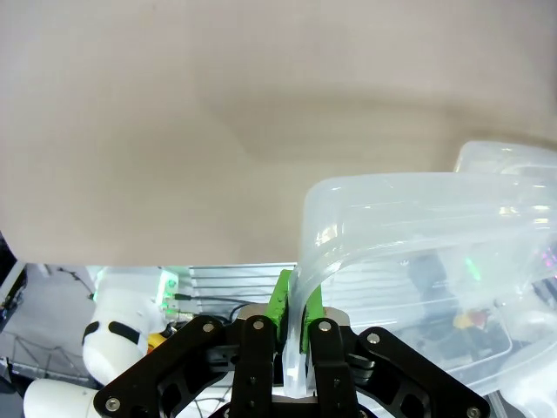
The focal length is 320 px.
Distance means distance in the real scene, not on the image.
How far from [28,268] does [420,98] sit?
2.244 m

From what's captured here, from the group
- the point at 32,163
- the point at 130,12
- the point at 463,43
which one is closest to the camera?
the point at 130,12

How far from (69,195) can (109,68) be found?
0.182 meters

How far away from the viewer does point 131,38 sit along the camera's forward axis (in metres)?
0.261

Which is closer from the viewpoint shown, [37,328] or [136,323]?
[136,323]

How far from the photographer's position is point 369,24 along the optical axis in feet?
0.893

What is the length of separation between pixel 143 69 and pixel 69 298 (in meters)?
2.070

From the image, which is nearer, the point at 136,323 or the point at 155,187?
the point at 155,187

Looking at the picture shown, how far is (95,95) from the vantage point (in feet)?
0.947

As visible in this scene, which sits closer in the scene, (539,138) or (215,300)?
(539,138)

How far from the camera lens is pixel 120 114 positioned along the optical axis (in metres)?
0.306

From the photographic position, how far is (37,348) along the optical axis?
6.947ft

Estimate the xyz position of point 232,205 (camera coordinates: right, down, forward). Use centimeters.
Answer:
(-5.6, -0.9, 38.6)

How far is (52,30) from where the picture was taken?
0.774 ft

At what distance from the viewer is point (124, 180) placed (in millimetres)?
352

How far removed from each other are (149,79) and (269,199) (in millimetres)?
198

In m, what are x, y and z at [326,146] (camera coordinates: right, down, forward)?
(0.055, -0.076, 0.350)

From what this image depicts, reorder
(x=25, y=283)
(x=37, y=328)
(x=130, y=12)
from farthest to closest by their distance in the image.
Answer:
(x=37, y=328), (x=25, y=283), (x=130, y=12)

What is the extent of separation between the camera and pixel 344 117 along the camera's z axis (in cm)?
33.0

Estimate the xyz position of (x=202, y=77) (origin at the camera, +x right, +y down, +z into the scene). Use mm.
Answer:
(-77, -138, 294)

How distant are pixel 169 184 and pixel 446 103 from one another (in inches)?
13.66

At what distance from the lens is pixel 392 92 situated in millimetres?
315

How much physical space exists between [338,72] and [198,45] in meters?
0.144
